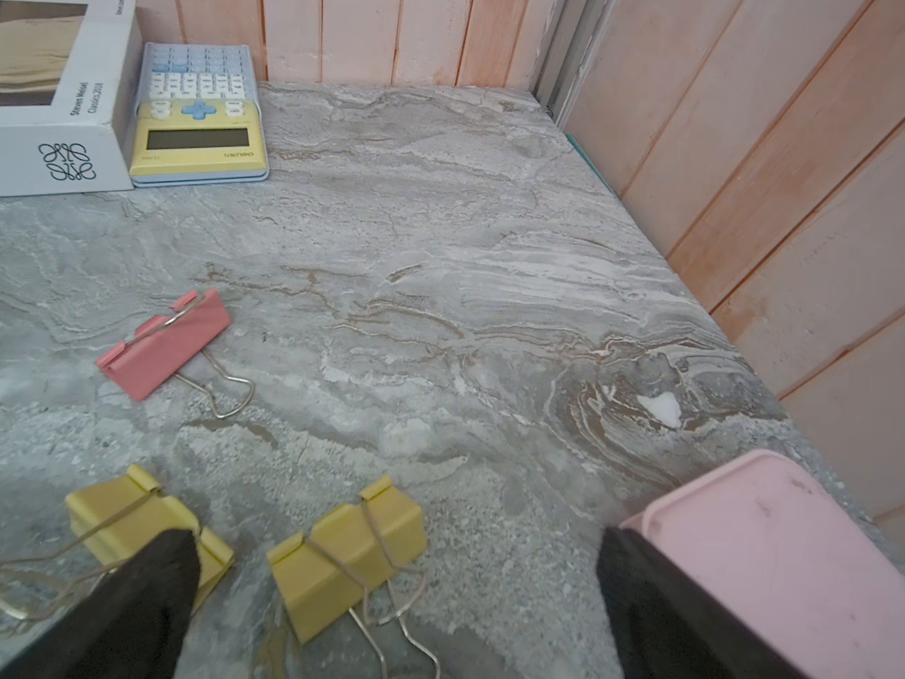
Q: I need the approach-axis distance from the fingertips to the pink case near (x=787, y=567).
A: 1.5 inches
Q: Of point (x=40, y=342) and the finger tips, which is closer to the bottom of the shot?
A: the finger tips
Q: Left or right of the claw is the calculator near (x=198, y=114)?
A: left
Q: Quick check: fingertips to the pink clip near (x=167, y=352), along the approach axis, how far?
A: 3.9 inches
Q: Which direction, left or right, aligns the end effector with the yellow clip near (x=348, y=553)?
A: left
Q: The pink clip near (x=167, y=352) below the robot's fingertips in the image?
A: no
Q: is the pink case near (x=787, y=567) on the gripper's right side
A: yes
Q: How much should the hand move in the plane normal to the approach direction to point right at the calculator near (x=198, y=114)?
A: 5.5 inches to the left, then 2.3 inches up
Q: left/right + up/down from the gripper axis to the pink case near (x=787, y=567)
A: 5.3 inches to the right, then 2.3 inches down
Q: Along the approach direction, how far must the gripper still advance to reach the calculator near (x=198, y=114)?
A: 10.1 inches
